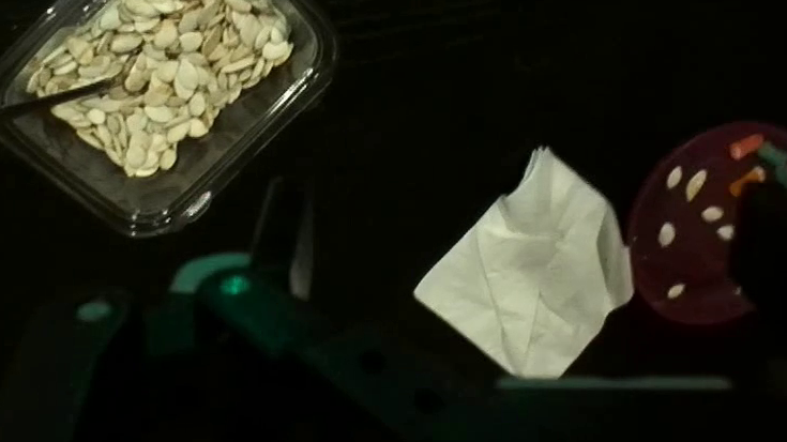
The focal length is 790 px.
**Question:** 0.4m wide hole, the napkin pass or not
Answer yes or no.
**Answer:** yes

**Question:** I'd like the distance from the camera to the napkin. [metres] Tell me briefly.
**Answer:** The depth is 0.597m.

